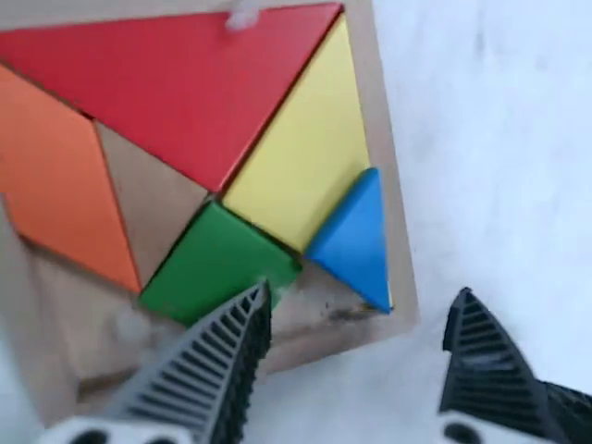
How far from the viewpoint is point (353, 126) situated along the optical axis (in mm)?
132

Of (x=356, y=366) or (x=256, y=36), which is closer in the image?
(x=256, y=36)

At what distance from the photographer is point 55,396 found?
0.12 metres

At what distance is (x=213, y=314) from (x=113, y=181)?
46 millimetres

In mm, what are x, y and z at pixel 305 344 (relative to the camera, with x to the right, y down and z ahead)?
(3, 41, 140)

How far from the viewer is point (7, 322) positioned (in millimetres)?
120

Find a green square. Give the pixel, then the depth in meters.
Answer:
[216, 267], 0.126 meters

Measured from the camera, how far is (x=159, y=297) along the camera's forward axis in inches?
4.84

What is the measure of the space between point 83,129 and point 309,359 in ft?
0.32

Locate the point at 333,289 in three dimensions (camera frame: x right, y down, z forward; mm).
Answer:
(13, 23, 142)

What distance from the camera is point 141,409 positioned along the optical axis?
0.08m

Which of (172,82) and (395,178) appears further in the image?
(395,178)

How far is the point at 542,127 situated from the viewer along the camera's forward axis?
0.16m

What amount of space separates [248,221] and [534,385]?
8.3 centimetres

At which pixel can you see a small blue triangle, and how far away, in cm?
(356,241), 13.1 cm

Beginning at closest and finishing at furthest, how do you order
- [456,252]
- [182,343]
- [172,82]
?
[182,343] → [172,82] → [456,252]

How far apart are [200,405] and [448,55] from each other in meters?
0.13

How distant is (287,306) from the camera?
13.9cm

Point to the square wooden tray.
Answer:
(393, 185)

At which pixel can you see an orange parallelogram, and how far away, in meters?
[55,176], 0.111 meters

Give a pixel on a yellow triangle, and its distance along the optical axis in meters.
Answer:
[296,176], 0.129 meters

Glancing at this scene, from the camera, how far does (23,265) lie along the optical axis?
113mm

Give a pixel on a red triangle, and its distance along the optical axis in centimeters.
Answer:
(185, 83), 11.7 centimeters
